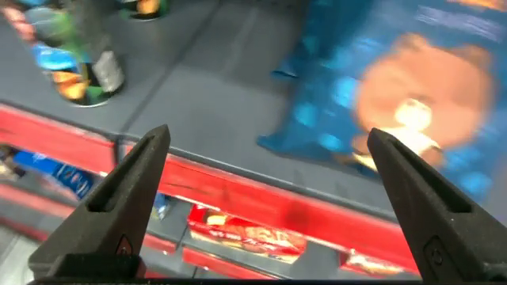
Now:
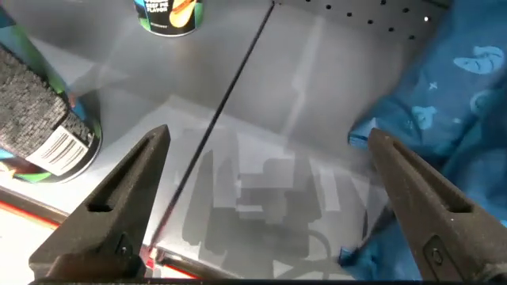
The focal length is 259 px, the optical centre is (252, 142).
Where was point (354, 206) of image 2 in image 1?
[270, 113]
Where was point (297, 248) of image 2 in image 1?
[225, 136]
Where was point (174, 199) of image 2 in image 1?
[138, 111]
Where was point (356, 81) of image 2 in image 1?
[280, 44]
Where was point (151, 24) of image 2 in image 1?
[128, 13]
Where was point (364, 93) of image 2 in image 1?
[286, 51]
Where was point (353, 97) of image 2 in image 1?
[277, 53]
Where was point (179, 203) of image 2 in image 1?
[141, 113]
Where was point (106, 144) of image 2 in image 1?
hidden
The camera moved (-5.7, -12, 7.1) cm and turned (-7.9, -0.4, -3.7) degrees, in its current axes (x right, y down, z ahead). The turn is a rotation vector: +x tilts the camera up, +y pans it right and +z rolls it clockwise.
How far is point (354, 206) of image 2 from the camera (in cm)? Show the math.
In image 1: (270, 113)
Lens distortion: small
Without the rotation = (270, 113) rotated by (7.9, 0.4, 3.7) degrees = (275, 77)
Shift in y = 77 - 206 = -129 px
Pixels from centre = 77 - 142 = -65 px
Depth = (focal length * move down - pixels from centre * move ahead) / shift = (259 * (-12) - (-65) * 7.1) / (-129) = (-3108 - (-461.5)) / (-129) = -2646.5 / (-129) = 20.5 cm
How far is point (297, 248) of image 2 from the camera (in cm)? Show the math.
In image 1: (225, 136)
Lens distortion: small
Without the rotation = (225, 136) rotated by (7.9, 0.4, 3.7) degrees = (228, 98)
Shift in y = 98 - 248 = -150 px
Pixels from centre = 98 - 142 = -44 px
Depth = (focal length * move down - pixels from centre * move ahead) / shift = (259 * (-12) - (-44) * 7.1) / (-150) = (-3108 - (-312.4)) / (-150) = -2795.6 / (-150) = 18.6 cm
